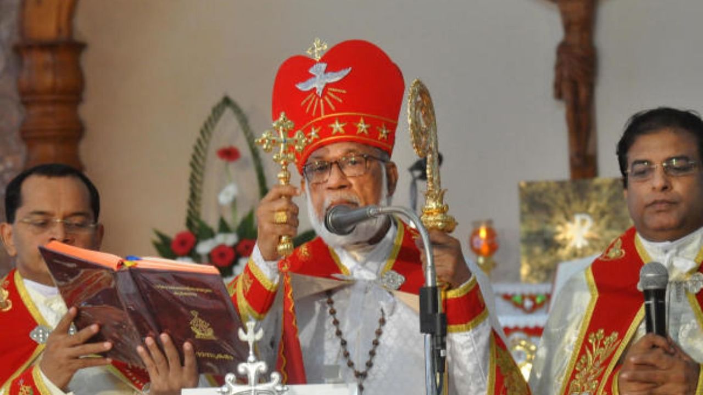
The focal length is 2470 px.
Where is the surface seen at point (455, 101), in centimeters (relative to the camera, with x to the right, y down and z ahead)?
(75, -70, 1794)

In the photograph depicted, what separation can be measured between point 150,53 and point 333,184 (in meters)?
11.5

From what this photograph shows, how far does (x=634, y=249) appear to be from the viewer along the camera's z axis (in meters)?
8.04

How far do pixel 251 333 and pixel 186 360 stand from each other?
0.56 metres

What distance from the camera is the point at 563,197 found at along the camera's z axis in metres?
17.0

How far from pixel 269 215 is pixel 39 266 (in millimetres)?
1497

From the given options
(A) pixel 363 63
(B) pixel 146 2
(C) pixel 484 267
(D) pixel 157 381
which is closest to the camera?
(D) pixel 157 381

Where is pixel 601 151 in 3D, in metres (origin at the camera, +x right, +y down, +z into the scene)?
(1.73, -0.32, 17.10)

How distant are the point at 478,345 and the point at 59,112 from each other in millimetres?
11196

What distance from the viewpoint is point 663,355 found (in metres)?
6.98

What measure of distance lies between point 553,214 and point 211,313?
10.0 metres

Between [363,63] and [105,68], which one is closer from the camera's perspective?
[363,63]

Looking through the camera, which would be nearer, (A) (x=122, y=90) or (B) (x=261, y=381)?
(B) (x=261, y=381)

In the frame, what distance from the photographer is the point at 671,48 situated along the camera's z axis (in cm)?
1691

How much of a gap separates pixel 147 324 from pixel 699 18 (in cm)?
1002

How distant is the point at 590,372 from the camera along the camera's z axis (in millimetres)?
7777

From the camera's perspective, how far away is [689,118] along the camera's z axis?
7918mm

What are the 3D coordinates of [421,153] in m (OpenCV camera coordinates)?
(0.20, -0.13, 7.12)

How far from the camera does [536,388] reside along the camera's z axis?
800 cm

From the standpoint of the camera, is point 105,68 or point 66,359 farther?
point 105,68

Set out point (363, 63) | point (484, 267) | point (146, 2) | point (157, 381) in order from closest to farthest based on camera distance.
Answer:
point (157, 381)
point (363, 63)
point (484, 267)
point (146, 2)

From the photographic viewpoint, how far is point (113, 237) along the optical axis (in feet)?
62.7

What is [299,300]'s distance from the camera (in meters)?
8.37
